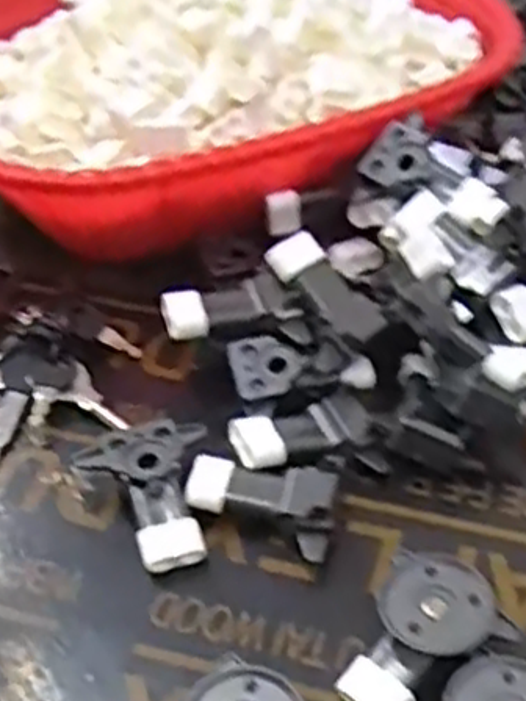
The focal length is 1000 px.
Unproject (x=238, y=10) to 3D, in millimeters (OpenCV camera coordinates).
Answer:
(-13, -191, 580)

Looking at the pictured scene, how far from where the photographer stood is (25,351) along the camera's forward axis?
0.496 meters

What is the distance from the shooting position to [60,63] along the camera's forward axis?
0.585 metres

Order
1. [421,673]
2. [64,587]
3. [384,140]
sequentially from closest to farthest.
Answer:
[421,673] < [64,587] < [384,140]

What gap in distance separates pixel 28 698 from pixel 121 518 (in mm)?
92

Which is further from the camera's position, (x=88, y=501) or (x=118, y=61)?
(x=118, y=61)

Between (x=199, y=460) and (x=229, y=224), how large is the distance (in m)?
0.167

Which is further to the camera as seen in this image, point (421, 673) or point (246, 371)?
point (246, 371)

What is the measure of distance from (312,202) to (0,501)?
0.236m

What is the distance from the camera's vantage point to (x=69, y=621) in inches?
16.04

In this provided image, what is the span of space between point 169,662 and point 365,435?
13.5 cm

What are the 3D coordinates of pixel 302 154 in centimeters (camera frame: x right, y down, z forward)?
(2.1, -10.1, 52.6)

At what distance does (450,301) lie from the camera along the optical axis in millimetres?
486

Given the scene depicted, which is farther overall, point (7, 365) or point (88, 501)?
point (7, 365)

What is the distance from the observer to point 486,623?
0.372 metres

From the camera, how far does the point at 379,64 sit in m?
0.572

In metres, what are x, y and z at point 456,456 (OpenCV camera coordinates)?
(0.088, 0.048, 0.454)

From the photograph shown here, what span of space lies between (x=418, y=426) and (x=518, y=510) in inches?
2.33

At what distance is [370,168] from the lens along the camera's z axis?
0.523 meters

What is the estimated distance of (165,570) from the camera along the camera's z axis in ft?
1.372

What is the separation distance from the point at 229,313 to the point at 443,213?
0.395 feet

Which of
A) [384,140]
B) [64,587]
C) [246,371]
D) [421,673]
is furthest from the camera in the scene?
[384,140]

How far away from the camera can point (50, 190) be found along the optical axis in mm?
487
